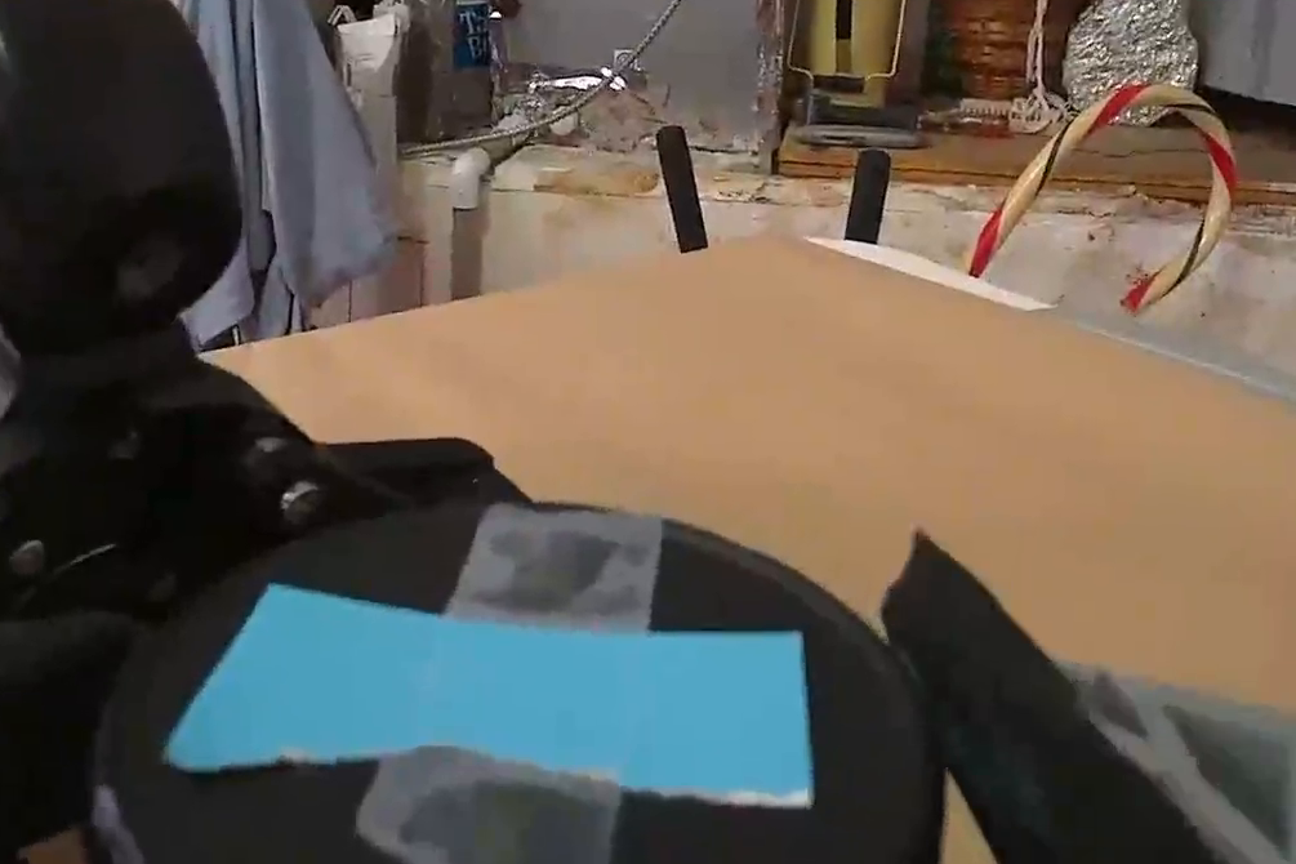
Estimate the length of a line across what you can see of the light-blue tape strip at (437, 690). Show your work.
Physical span ≈ 4.8 cm
Edges: (207, 677), (808, 713)
Span in the image = √((808 − 207)² + (713 − 677)²) = 602 px
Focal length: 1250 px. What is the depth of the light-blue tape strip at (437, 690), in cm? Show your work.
Distance = focal length × physical span ÷ span in the image = 1250 × 4.8 ÷ 602 = 10.0 cm
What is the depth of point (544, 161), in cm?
146.4
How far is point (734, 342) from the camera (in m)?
0.385
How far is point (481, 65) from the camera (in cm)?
158.8
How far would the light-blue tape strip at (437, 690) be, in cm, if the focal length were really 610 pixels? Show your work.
Distance = focal length × physical span ÷ span in the image = 610 × 4.8 ÷ 602 = 4.9 cm
